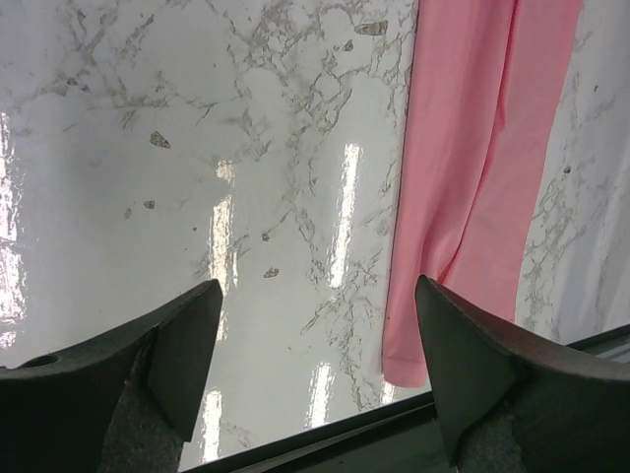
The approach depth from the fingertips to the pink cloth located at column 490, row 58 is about 0.217 m.
